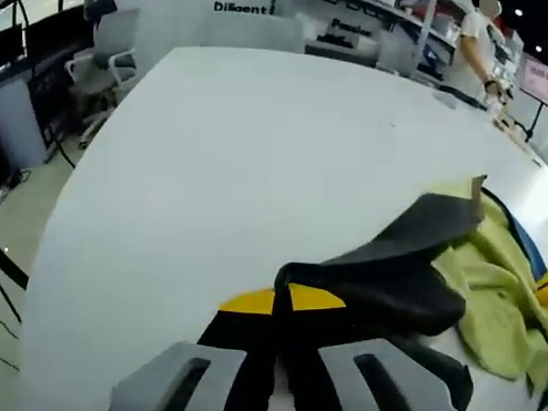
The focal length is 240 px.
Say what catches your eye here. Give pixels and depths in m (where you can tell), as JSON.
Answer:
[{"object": "office chair", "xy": [104, 61], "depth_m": 1.185}, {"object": "garment", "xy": [493, 283]}, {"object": "standing person", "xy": [470, 50]}, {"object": "white table", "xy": [249, 172], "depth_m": 0.229}]

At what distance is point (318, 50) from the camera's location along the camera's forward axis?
193.4 centimetres

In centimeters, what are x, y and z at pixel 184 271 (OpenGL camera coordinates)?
(-6.1, -4.7, -14.9)

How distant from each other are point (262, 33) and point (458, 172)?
0.86 m

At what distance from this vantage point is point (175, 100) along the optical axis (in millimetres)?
328

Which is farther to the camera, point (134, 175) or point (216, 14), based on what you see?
point (216, 14)

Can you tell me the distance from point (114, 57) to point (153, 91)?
4.257ft

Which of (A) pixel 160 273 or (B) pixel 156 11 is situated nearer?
(A) pixel 160 273

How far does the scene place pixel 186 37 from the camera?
173.2 cm

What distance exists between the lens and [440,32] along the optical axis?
163.0 cm

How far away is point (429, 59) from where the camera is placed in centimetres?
226.8

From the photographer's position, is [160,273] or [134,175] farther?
[134,175]

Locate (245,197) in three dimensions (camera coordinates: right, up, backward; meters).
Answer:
(-0.025, 0.007, -0.205)

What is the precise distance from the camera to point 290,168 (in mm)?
242

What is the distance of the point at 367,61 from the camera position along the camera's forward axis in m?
1.81

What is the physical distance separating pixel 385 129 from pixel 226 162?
0.948 ft

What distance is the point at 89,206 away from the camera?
166 mm

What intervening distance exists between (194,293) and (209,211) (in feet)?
0.24
